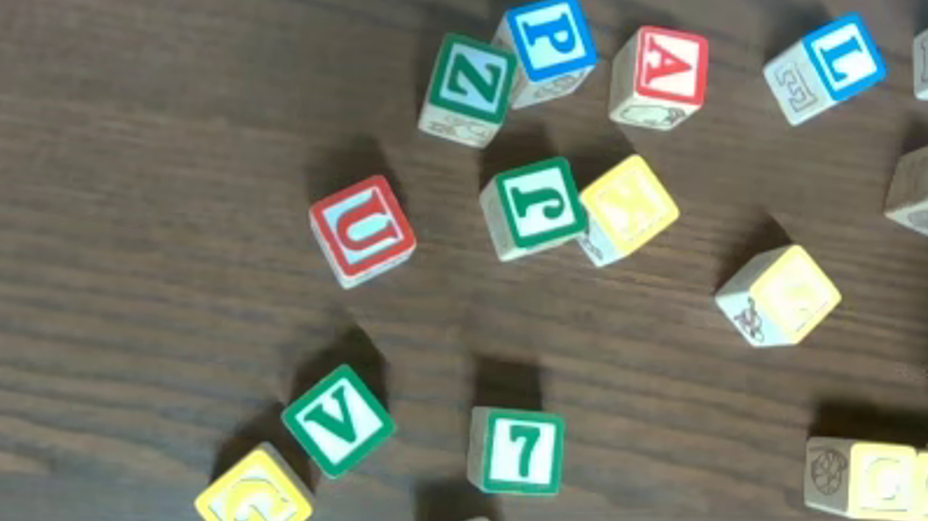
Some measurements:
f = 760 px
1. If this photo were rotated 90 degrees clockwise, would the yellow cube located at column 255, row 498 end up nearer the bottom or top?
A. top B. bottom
A. top
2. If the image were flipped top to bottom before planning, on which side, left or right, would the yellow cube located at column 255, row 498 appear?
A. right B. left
B. left
